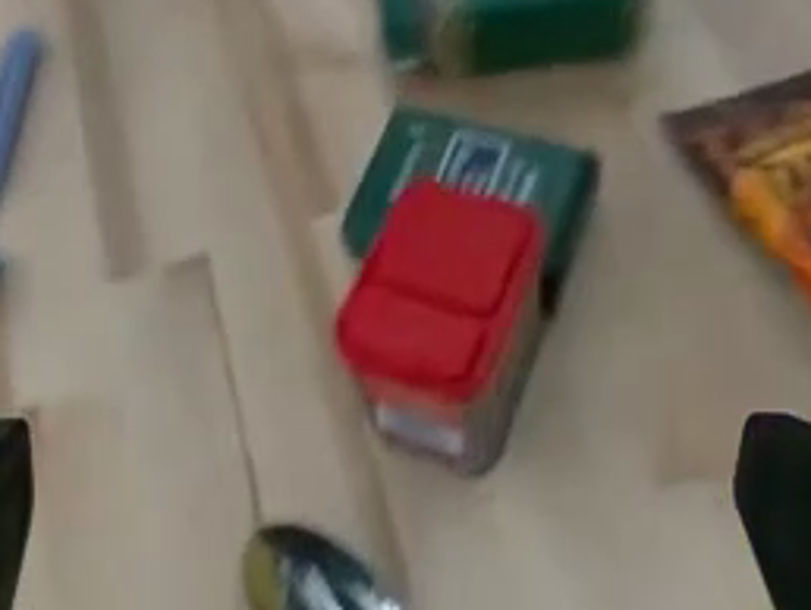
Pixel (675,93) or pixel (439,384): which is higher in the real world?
pixel (439,384)
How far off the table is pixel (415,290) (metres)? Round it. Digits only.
0.08
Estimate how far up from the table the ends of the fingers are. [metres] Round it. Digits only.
0.24
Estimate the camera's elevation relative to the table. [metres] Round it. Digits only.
0.35
